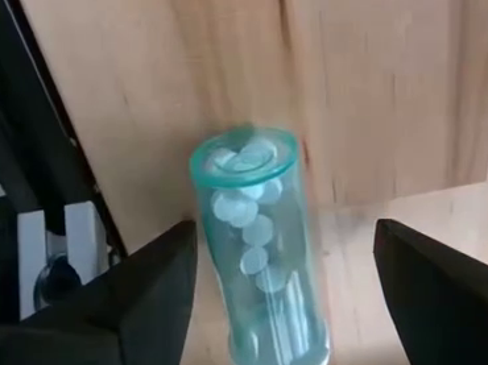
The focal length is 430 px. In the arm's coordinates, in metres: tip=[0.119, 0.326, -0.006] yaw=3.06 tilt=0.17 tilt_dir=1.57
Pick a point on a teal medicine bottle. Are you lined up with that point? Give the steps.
Teal medicine bottle: pixel (261, 261)
Where the gripper would land: (293, 235)
Offset right in the picture ≈ -0.008 m
Offset up in the picture ≈ 0.004 m
Picture right, in the arm's axes = (cos(yaw), sin(yaw)) = (cos(3.06), sin(3.06)) = (-0.997, 0.082)
Picture up, in the arm's axes = (-sin(yaw), cos(yaw)) = (-0.082, -0.997)
Move = offset right × picture right + offset up × picture up = -0.008 × (-0.997, 0.082) + 0.004 × (-0.082, -0.997) = (0.008, -0.005) m
Target = tip + move = (0.119, 0.326) + (0.008, -0.005) = (0.127, 0.321) m
Distance to move = √(0.008² + (-0.005)²) = 0.009 m
Lined up (within 0.02 m)? 0.009 < 0.02, so yes
